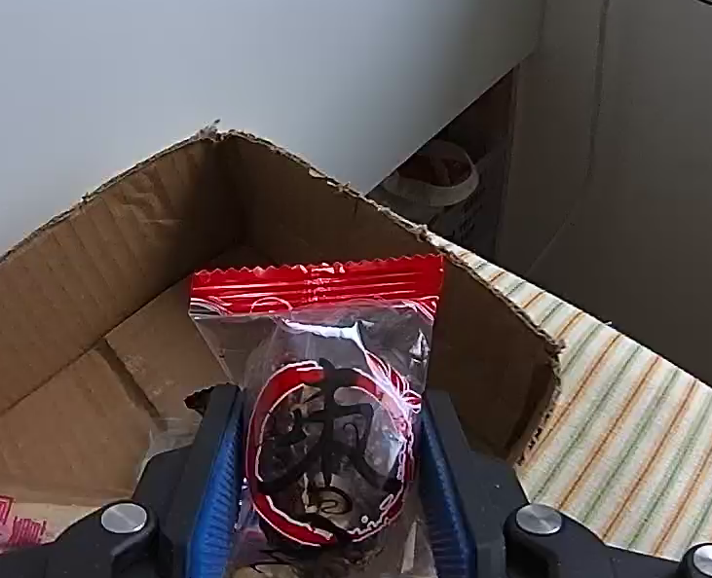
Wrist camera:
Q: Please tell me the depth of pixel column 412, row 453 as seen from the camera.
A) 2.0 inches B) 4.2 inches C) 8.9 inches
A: B) 4.2 inches
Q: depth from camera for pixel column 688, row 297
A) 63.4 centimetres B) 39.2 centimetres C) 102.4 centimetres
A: A) 63.4 centimetres
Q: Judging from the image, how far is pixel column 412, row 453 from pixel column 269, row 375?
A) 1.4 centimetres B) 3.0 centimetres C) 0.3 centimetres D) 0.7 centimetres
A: B) 3.0 centimetres
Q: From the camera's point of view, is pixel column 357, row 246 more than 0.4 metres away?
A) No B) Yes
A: A) No
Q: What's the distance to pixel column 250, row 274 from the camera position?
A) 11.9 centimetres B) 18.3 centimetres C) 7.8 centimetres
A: A) 11.9 centimetres
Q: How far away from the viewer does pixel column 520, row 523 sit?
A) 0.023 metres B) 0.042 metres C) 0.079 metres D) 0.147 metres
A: C) 0.079 metres
